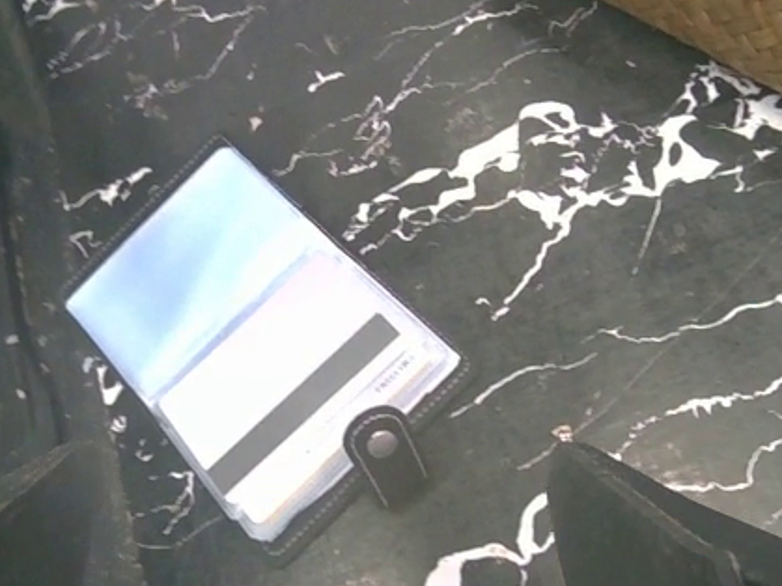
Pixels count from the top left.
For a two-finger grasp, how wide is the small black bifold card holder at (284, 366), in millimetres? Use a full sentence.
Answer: In reality, the small black bifold card holder at (284, 366) is 97 millimetres wide.
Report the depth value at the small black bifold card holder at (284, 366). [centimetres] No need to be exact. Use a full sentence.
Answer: The estimated depth of the small black bifold card holder at (284, 366) from the camera is 30 centimetres.
